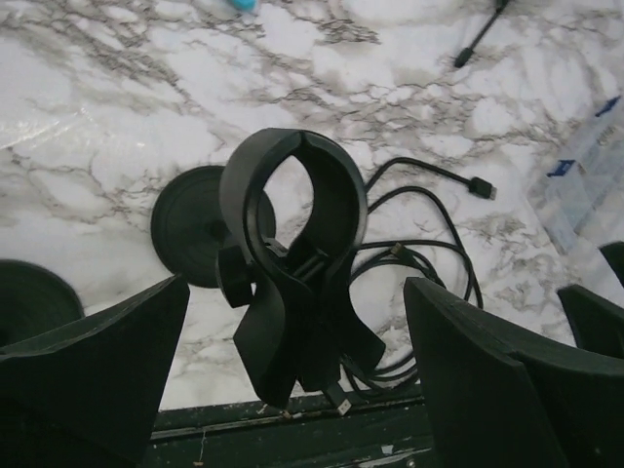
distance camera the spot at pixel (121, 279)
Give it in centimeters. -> 32.1 centimeters
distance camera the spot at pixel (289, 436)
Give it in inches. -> 16.0 inches
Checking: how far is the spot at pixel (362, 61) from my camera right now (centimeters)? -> 38.3 centimeters
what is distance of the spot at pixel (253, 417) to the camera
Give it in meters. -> 0.389 meters
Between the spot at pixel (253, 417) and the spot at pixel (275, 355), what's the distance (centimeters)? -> 29.9 centimeters
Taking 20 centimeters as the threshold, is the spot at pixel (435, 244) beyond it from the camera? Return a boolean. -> True
